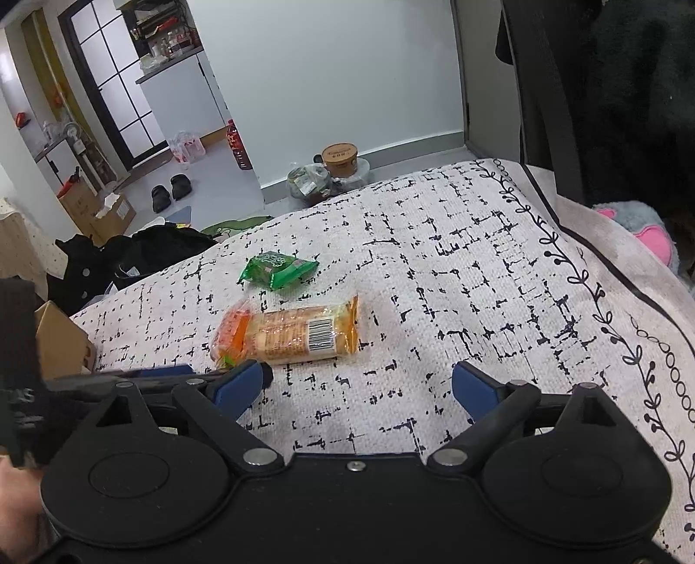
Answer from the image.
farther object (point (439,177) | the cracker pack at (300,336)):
point (439,177)
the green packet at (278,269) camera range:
0.281 m
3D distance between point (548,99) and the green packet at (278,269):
0.289 m
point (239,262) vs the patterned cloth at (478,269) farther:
point (239,262)
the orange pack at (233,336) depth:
0.255 m
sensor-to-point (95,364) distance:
0.316 m
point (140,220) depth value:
1.604 m
